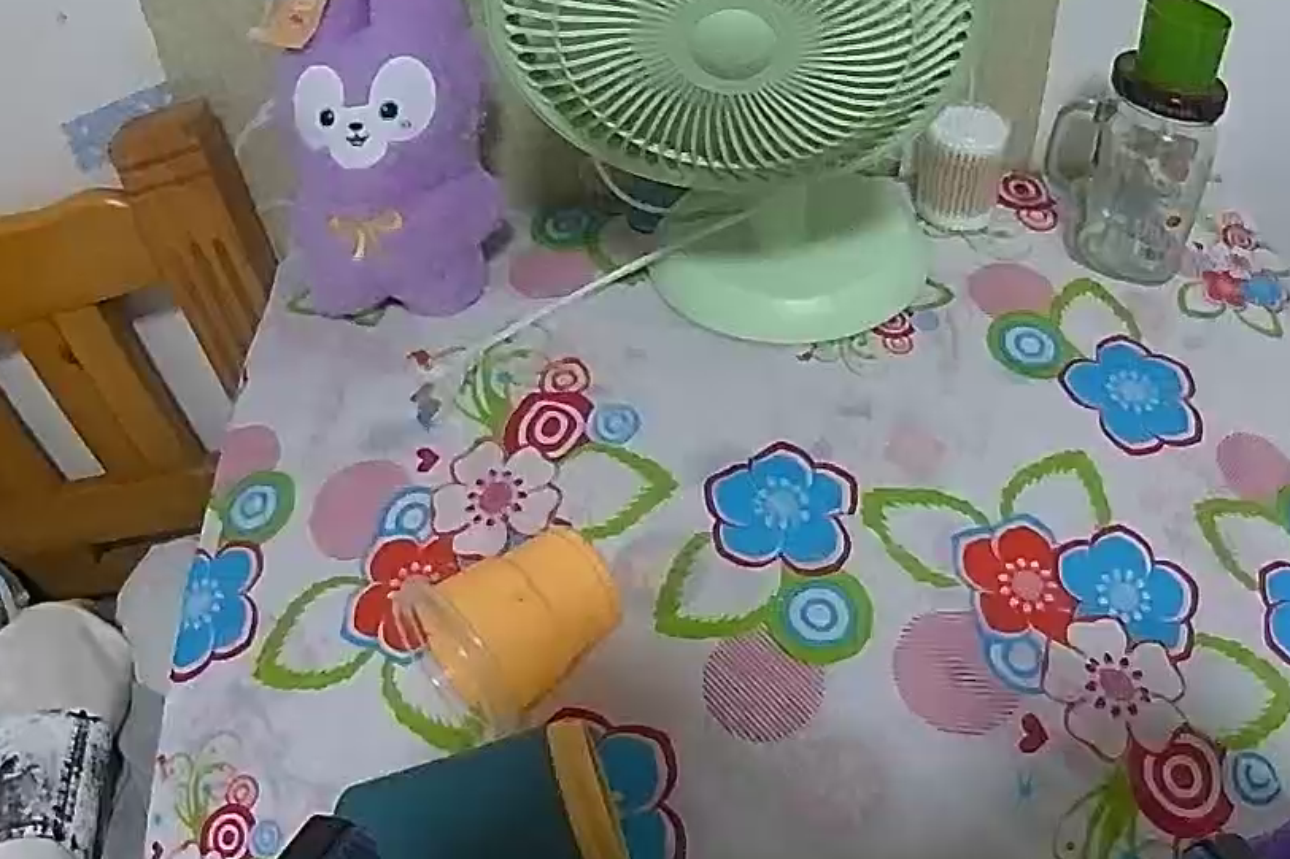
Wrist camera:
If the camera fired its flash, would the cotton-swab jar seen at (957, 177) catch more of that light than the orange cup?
No.
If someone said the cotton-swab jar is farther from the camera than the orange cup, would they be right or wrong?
Right.
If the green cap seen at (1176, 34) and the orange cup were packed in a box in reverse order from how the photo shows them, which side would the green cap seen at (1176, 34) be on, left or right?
Left.
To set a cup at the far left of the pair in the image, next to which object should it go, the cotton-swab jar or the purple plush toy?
The purple plush toy.
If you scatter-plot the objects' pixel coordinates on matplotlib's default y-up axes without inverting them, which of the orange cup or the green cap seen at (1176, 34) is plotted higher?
The orange cup.
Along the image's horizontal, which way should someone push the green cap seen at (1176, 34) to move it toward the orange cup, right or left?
Left.
